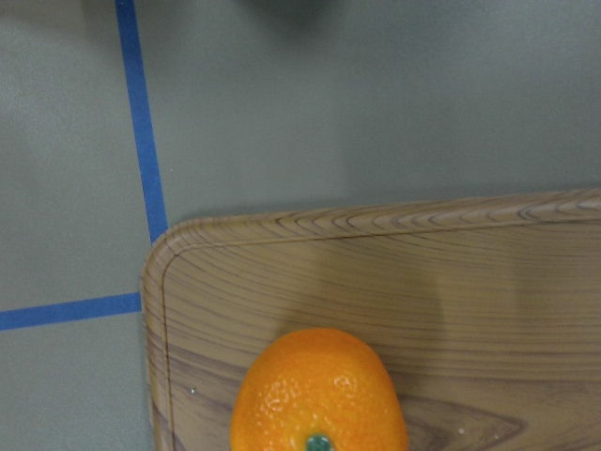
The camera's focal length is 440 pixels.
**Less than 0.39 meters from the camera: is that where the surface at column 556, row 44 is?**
Yes

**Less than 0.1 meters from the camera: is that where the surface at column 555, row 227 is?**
No

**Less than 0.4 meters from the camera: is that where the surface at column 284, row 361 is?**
Yes

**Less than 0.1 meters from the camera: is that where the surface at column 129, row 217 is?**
No

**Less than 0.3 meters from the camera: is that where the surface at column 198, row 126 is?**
Yes

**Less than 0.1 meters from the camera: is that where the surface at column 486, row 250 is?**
No

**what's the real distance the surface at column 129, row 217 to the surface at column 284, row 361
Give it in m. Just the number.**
0.116

